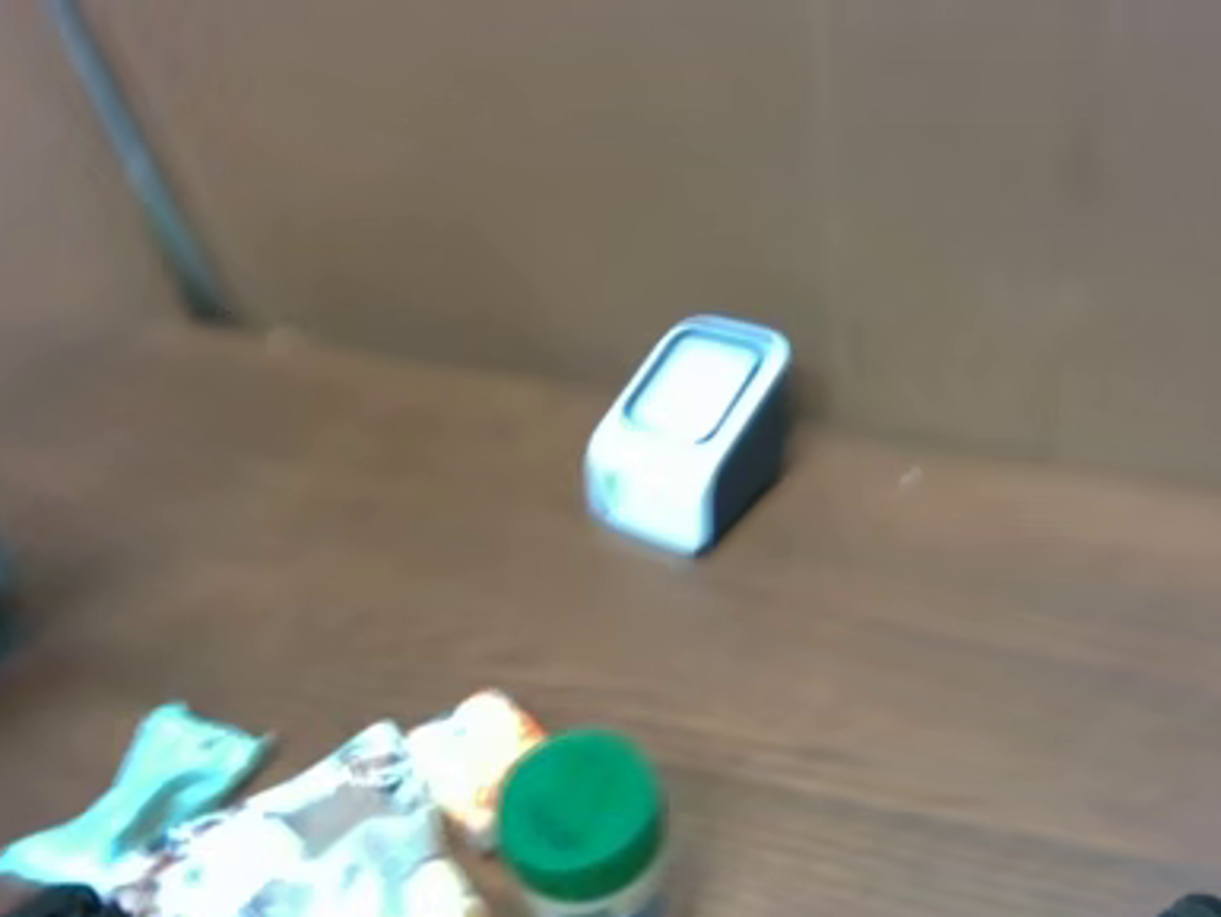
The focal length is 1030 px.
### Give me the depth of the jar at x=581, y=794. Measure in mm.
399 mm

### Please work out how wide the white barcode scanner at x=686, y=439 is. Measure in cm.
15.0 cm

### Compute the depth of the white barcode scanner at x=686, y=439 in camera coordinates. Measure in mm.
602 mm

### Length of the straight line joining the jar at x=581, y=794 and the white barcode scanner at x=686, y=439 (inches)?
10.4 in

